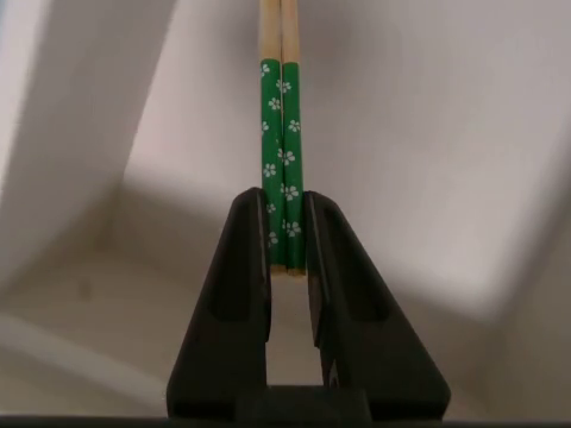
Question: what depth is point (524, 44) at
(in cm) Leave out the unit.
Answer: 30.3

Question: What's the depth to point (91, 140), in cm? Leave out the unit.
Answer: 24.6

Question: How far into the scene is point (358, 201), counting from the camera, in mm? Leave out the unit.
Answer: 329

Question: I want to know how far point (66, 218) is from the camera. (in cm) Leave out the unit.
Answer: 25.1

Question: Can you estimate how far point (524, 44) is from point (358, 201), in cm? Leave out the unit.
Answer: 16.6

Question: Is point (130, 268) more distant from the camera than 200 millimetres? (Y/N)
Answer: Y.

